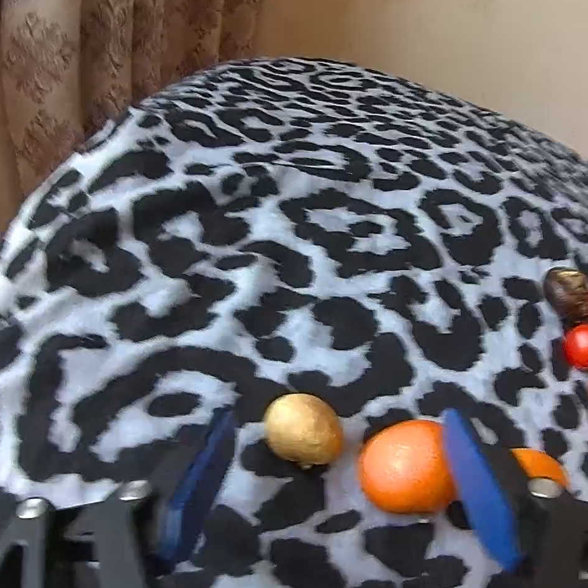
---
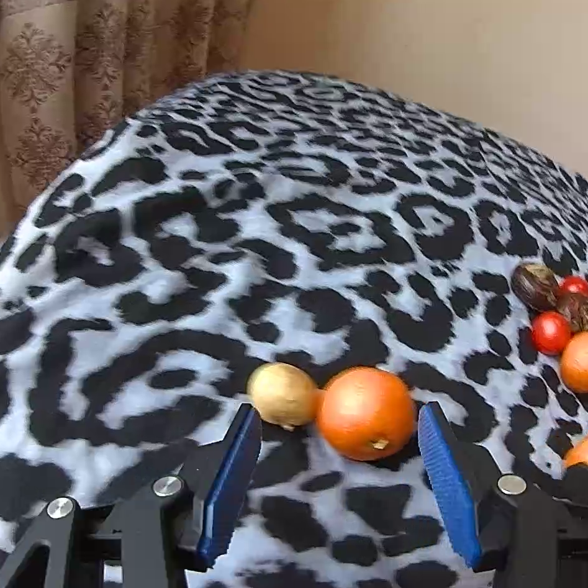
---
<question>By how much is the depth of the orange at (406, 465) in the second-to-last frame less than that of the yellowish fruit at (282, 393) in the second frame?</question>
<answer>1.1 inches</answer>
